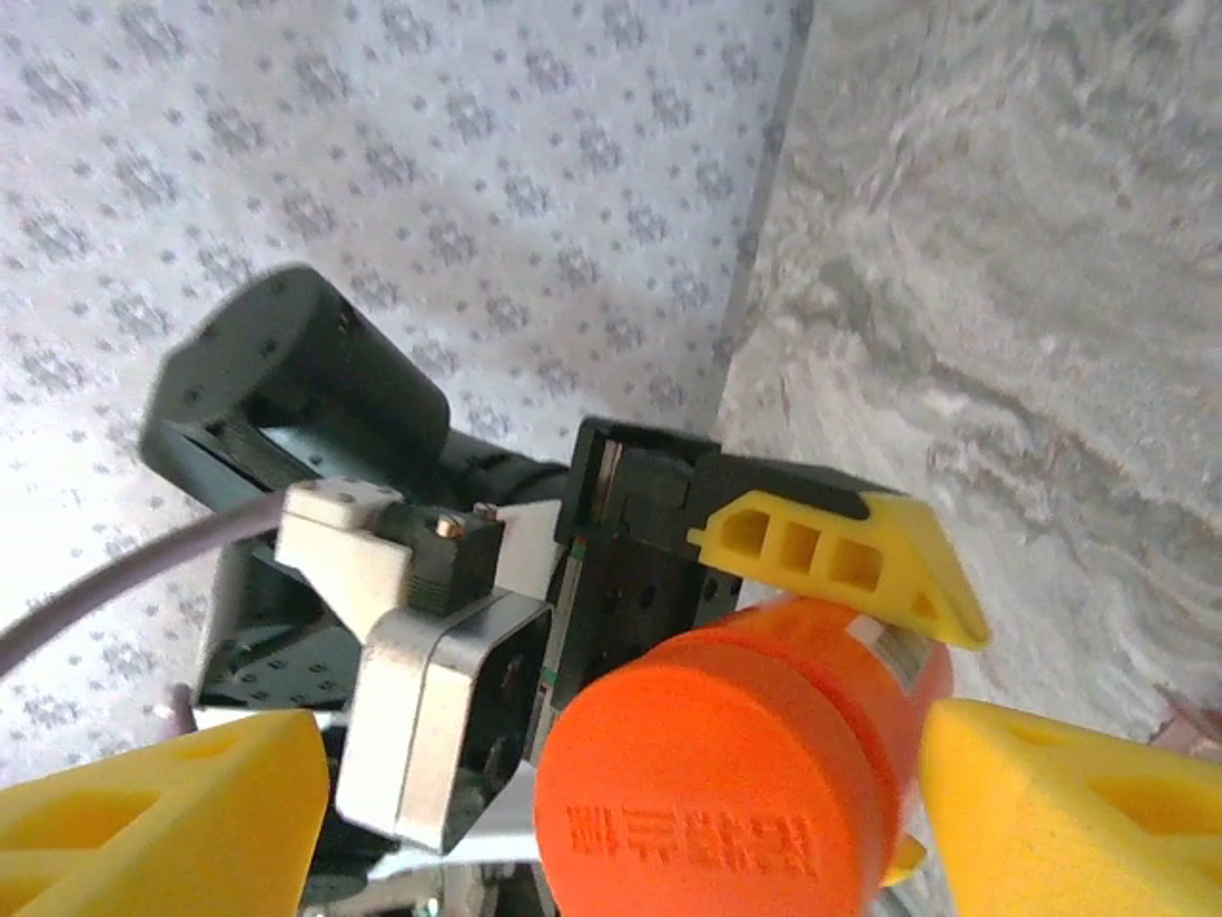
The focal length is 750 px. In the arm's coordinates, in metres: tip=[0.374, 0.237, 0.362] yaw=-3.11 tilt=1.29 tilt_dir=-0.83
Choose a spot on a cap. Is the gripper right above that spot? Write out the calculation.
Cap: at (716, 801)
Spot straight below the gripper: (747, 740)
Gap right in the image ~ -0.006 m
Gap up in the image ~ -0.008 m
Image right, in the arm's axes = (cos(yaw), sin(yaw)) = (cos(-3.11), sin(-3.11)) = (-1.000, -0.032)
Image up, in the arm's axes = (-sin(yaw), cos(yaw)) = (0.032, -1.000)
Move = gap right * image right + gap up * image up = -0.006 * (-1.000, -0.032) + (-0.008) * (0.032, -1.000) = (0.006, 0.008) m
New position = tip + move = (0.374, 0.237) + (0.006, 0.008) = (0.380, 0.245) m
Distance to move = sqrt(0.006**2 + 0.008**2) = 0.010 m
Lined up (within 0.02 m)? 0.010 < 0.02, so yes
